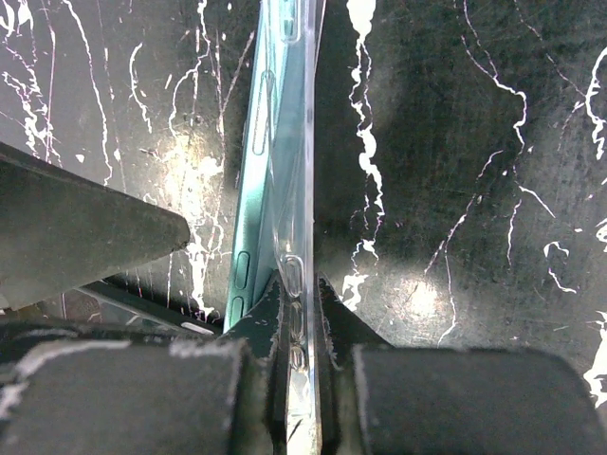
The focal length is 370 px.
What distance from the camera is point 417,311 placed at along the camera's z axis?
0.552 ft

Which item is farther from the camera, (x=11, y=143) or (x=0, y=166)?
(x=11, y=143)

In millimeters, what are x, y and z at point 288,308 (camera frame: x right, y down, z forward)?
(-6, 24, 117)

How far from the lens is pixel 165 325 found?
20.5cm

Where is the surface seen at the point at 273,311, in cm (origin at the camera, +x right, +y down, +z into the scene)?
(-0.9, 2.2, 10.3)

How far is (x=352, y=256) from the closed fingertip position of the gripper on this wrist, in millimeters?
32

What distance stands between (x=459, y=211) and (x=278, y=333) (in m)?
0.097

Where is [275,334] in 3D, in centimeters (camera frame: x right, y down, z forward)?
(-0.7, 2.4, 8.7)

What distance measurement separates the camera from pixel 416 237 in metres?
0.158

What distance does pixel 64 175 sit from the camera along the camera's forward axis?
11.4 centimetres

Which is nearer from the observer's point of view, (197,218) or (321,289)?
(321,289)

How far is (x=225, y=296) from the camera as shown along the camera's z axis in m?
0.202

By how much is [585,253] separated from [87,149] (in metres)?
0.240

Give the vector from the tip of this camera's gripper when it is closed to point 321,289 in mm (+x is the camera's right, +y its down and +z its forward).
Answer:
(7, 0, -27)

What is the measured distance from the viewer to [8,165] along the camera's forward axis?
10.3 centimetres

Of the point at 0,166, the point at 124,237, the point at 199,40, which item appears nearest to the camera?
the point at 0,166

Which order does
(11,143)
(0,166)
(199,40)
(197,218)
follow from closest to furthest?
(0,166) → (199,40) → (197,218) → (11,143)

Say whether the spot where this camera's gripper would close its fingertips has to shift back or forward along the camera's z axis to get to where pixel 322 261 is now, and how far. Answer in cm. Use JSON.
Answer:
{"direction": "forward", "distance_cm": 2.7}

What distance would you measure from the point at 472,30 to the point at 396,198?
66mm

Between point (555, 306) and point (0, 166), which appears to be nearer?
point (0, 166)

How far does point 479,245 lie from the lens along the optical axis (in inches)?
5.92

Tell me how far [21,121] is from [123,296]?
0.115 meters

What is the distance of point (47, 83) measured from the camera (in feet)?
0.642

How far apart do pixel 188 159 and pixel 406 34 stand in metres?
0.112

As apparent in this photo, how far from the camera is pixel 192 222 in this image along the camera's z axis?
0.634 feet

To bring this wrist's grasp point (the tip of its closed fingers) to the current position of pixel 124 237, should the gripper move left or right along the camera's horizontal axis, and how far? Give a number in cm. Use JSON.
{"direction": "left", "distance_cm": 6.3}
